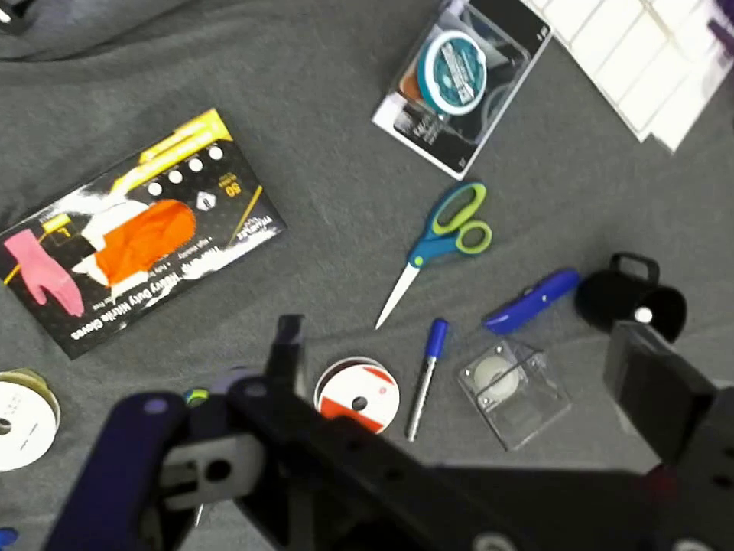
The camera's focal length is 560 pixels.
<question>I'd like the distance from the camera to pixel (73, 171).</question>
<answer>Roughly 54.0 cm.</answer>
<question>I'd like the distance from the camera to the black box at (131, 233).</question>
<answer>Roughly 50.9 cm.</answer>
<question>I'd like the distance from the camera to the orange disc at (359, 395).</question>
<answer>Roughly 66.5 cm.</answer>
